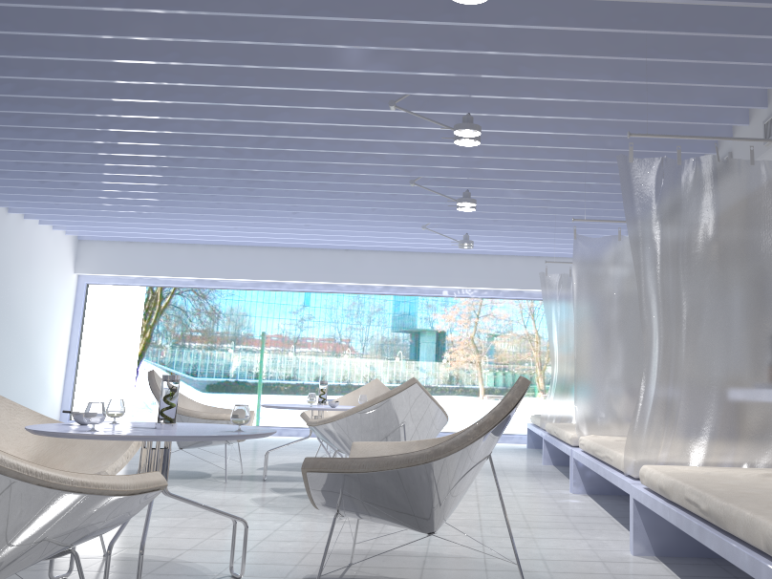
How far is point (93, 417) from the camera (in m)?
2.68
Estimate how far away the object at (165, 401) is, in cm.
298.6
